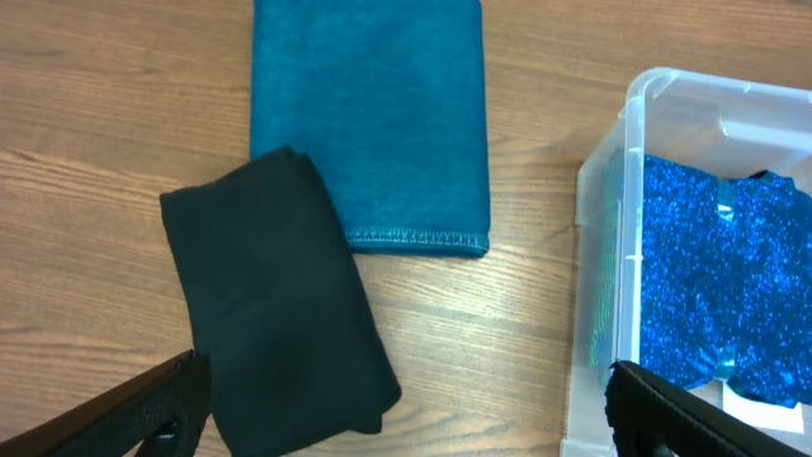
The gap between the jaw tips and the black cloth at [273, 298] is about 26.1 centimeters.
